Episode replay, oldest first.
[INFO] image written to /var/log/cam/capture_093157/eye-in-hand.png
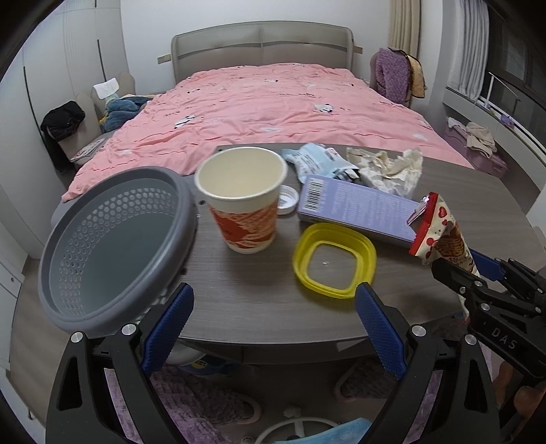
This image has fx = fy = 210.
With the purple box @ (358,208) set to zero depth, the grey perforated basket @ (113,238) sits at twelve centimetres.
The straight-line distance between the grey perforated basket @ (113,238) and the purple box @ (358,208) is forty-one centimetres.
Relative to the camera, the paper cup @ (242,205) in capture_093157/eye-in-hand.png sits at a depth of fourteen centimetres.
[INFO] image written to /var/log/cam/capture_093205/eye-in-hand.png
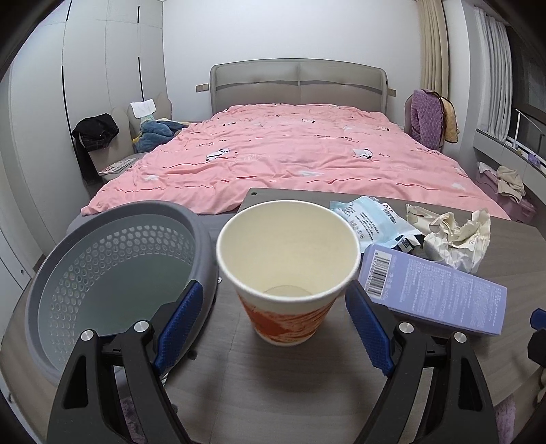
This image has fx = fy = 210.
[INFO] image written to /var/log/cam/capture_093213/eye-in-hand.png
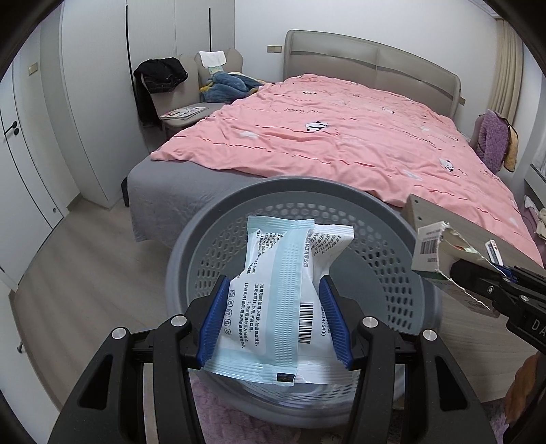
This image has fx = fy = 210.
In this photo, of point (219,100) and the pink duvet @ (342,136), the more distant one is point (219,100).
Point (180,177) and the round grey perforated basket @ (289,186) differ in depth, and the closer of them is the round grey perforated basket @ (289,186).
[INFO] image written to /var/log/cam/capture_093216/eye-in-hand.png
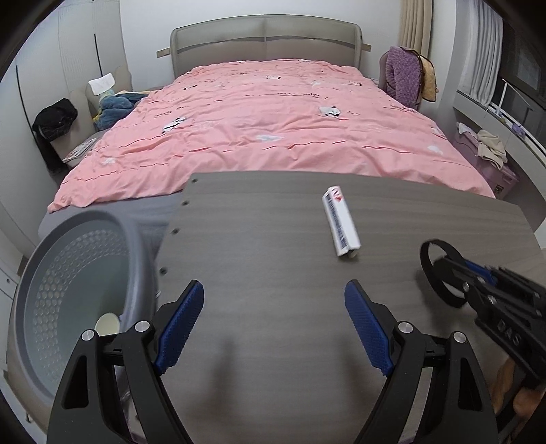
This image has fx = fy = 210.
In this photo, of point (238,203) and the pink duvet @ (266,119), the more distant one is the pink duvet @ (266,119).
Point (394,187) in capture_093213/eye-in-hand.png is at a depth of forty-six centimetres.
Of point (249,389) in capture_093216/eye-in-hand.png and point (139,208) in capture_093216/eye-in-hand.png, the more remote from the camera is point (139,208) in capture_093216/eye-in-hand.png.
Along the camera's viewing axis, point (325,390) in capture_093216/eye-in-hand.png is twelve centimetres out.
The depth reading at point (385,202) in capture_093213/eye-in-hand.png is forty-six centimetres.
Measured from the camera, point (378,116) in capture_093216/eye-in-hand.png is sixty-five centimetres away.
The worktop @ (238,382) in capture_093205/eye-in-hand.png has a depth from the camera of eleven centimetres.
